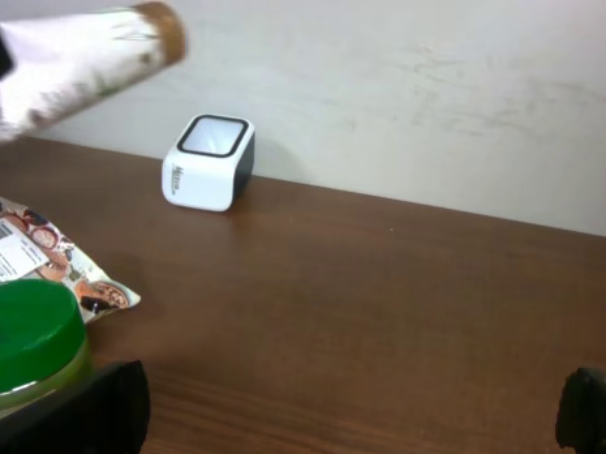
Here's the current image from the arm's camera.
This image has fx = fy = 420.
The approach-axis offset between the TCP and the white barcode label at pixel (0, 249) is 22.7cm.
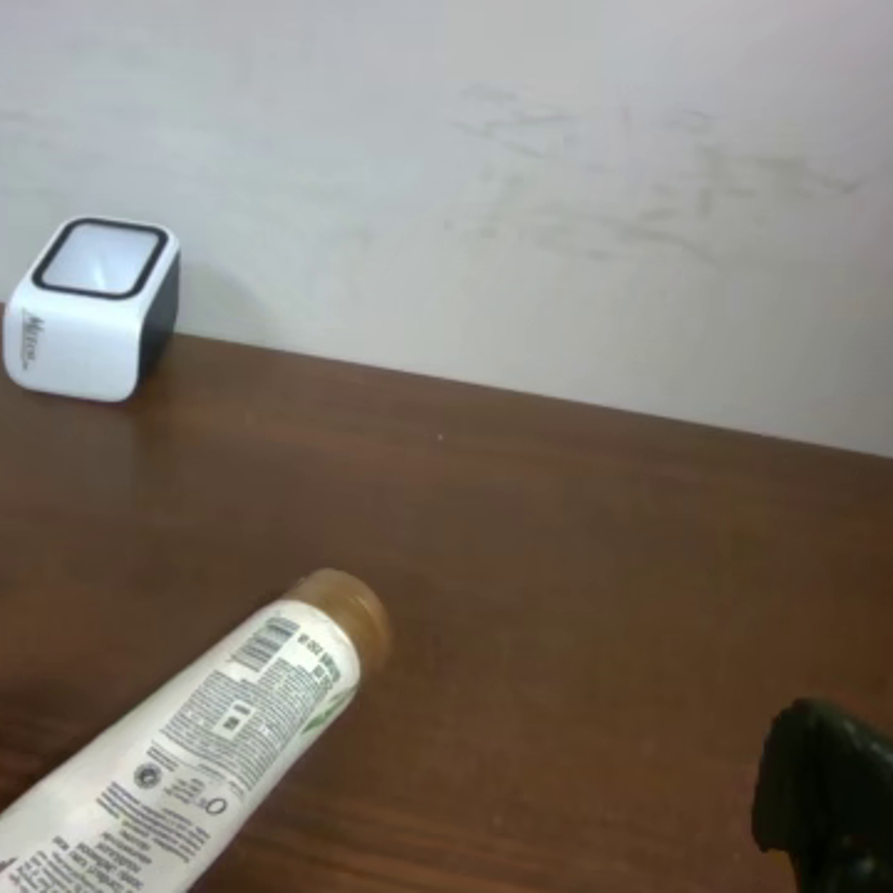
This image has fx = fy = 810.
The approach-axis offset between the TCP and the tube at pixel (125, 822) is 9.3cm.
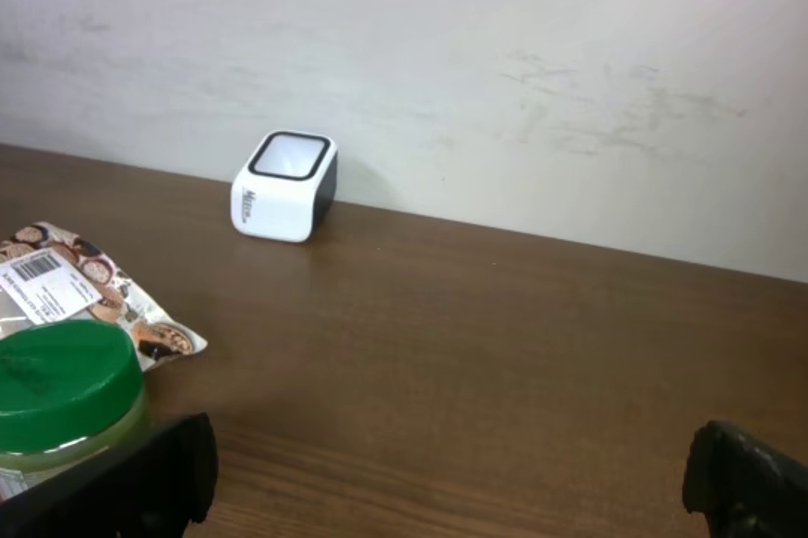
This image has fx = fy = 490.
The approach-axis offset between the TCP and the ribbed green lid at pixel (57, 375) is 10.4cm.
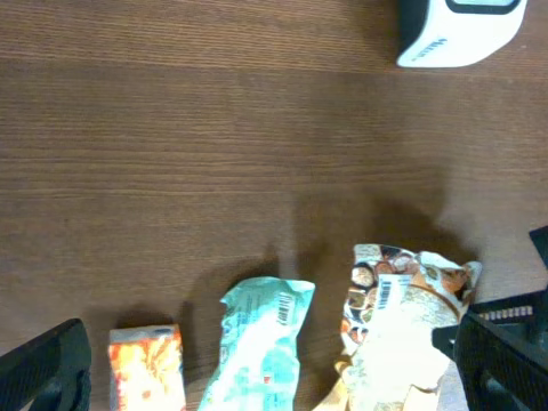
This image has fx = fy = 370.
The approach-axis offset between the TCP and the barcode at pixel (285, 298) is 15.6cm.
